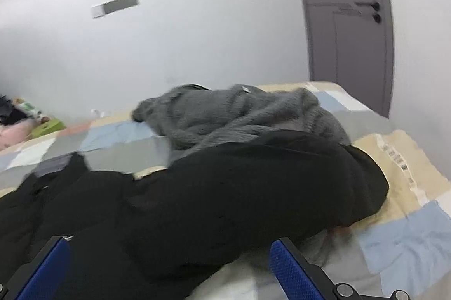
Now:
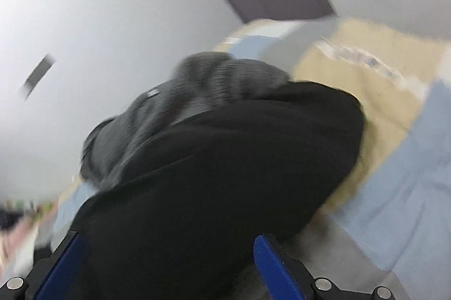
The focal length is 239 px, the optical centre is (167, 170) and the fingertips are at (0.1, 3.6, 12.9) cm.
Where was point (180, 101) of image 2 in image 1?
[288, 115]
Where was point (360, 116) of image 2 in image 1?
[385, 191]
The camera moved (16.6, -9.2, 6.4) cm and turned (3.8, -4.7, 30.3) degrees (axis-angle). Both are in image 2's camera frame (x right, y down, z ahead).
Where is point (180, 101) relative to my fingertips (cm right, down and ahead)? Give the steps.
In image 1: (288, 115)
Lens distortion: too large to triangulate
Depth by eye: about 34.3 cm
Right of the camera: about 2.0 cm
Down from the camera: about -10.1 cm
From the fingertips = (right, down, depth) - fingertips = (2.0, -10.1, 34.3) - (0.1, 3.6, 12.9) = (1.9, -13.7, 21.4) cm
Is that point where the fingertips would close? no
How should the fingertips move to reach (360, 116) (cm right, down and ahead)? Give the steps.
In image 1: (385, 191)
Lens distortion: too large to triangulate
Depth by eye: about 20.4 cm
Right of the camera: about 22.3 cm
Down from the camera: about -6.3 cm
From the fingertips = (right, down, depth) - fingertips = (22.3, -6.3, 20.4) - (0.1, 3.6, 12.9) = (22.2, -9.9, 7.5) cm
Is that point where the fingertips would close? no
